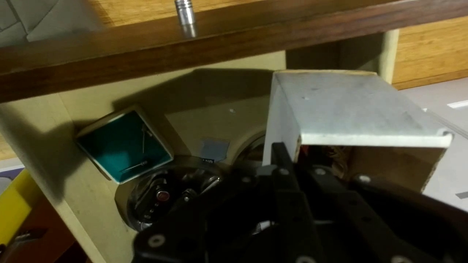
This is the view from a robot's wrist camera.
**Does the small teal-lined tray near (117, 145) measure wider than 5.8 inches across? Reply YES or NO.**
NO

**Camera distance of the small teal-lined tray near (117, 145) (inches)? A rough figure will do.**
11

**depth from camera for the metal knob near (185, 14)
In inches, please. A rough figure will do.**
7

